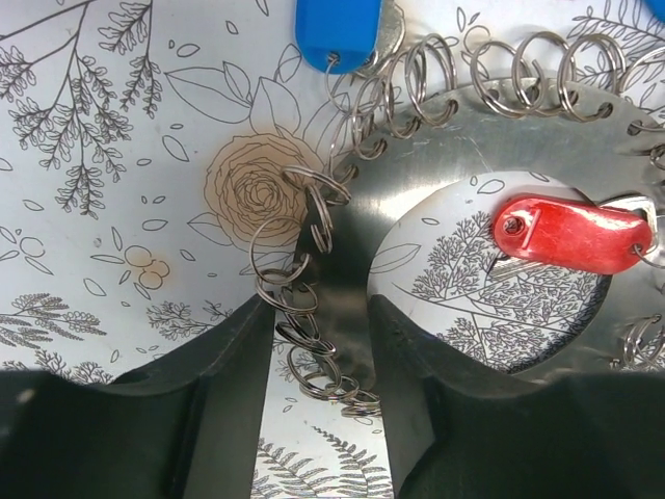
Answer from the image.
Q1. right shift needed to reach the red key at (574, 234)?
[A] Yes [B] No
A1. A

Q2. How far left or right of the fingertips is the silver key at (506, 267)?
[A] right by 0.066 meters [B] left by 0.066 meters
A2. A

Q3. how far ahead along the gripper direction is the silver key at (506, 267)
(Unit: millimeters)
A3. 8 millimeters

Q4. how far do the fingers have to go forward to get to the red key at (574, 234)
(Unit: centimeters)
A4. 0.8 centimeters

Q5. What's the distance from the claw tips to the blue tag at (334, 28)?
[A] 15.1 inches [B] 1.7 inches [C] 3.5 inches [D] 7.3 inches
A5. C

